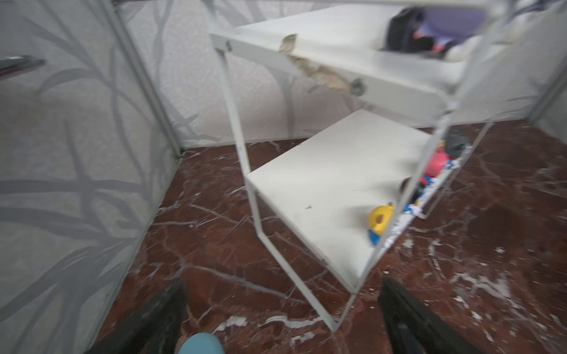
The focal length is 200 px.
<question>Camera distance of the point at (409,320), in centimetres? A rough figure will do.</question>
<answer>about 7 cm</answer>
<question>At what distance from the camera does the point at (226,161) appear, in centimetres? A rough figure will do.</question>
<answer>about 60 cm</answer>
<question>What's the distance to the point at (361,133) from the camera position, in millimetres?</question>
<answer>about 361 mm</answer>
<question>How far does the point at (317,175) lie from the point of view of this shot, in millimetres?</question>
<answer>about 295 mm</answer>
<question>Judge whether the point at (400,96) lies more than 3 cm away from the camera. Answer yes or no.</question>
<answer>yes</answer>
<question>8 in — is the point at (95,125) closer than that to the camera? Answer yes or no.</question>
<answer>no</answer>
